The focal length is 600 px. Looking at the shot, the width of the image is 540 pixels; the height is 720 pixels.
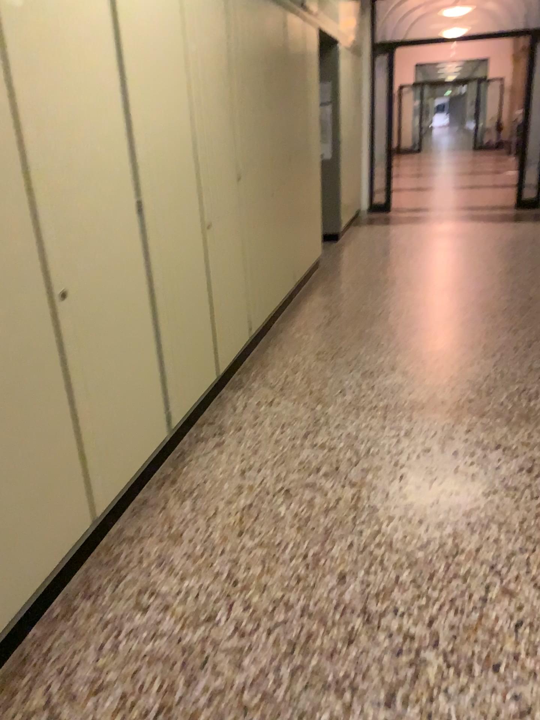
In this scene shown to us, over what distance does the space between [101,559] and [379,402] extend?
1.70 m

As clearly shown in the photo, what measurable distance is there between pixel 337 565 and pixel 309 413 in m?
1.16

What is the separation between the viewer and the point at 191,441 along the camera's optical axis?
2.88 meters

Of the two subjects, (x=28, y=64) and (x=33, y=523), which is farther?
(x=33, y=523)

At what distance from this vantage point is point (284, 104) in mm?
4340

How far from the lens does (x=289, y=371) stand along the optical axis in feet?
12.2

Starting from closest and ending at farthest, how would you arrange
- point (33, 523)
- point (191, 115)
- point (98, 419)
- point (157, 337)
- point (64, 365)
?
point (33, 523), point (64, 365), point (98, 419), point (157, 337), point (191, 115)

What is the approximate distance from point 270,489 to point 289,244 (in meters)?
2.71

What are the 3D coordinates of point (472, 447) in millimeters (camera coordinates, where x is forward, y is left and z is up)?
(2725, -928, -433)

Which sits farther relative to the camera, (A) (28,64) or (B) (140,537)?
(B) (140,537)

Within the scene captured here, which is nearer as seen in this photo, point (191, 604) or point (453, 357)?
point (191, 604)

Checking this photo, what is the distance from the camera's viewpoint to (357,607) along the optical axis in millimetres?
1863

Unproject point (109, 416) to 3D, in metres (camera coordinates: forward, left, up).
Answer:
(2.18, 0.58, -0.23)

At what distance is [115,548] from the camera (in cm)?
218

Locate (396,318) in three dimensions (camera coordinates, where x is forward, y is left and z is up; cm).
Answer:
(457, -98, 26)

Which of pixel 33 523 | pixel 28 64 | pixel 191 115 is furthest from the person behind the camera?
pixel 191 115

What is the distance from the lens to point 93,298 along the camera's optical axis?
205 centimetres

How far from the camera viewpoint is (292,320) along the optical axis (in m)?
4.68

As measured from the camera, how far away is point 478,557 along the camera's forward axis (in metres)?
2.06

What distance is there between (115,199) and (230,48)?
4.94ft

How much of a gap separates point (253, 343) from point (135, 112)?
2.12 metres

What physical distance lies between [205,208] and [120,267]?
916mm

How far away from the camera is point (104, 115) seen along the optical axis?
205 cm
